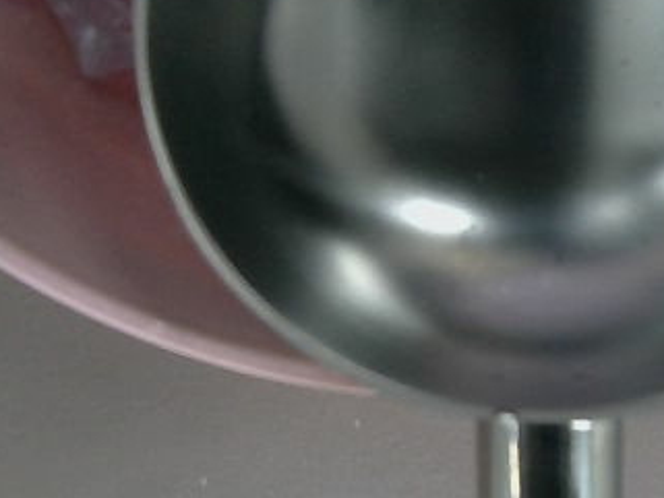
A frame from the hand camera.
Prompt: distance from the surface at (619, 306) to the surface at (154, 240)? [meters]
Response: 0.076 meters

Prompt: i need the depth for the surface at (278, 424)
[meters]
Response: 0.233 meters

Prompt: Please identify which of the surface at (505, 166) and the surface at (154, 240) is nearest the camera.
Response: the surface at (505, 166)

